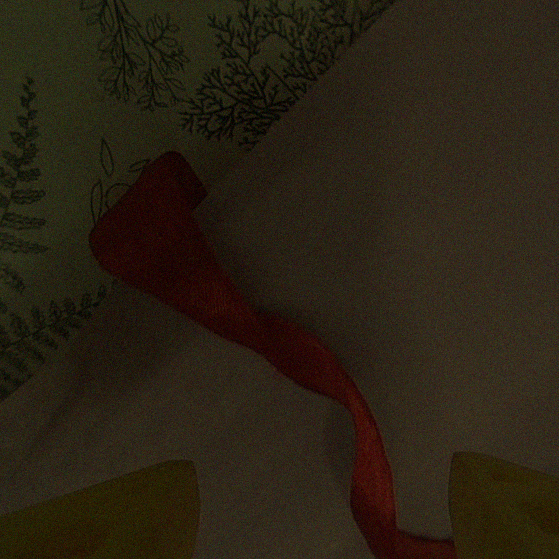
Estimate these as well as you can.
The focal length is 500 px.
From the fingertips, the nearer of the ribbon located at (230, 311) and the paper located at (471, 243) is the ribbon.
